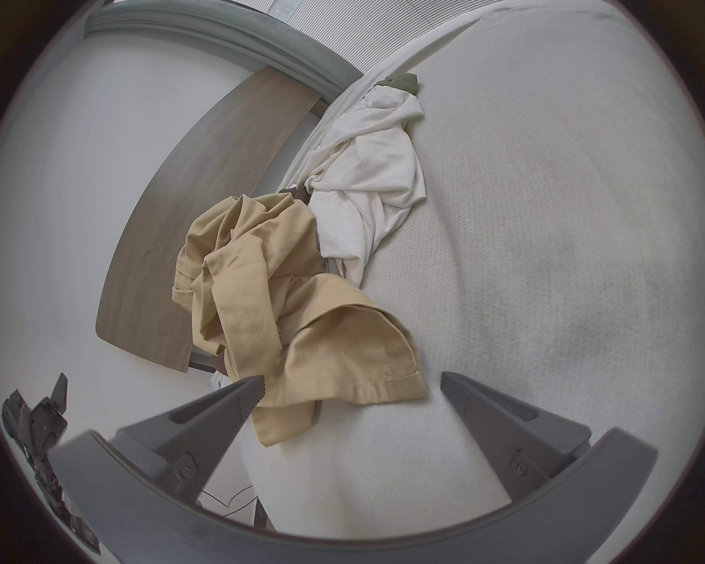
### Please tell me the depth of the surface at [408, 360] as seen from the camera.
8.8 centimeters

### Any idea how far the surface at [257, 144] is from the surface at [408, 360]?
95.1 centimeters

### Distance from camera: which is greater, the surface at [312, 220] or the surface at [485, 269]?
the surface at [312, 220]

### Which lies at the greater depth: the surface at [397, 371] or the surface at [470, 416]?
the surface at [397, 371]

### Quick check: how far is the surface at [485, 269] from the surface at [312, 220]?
13.3 centimeters

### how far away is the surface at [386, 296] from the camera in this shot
12.0 centimeters

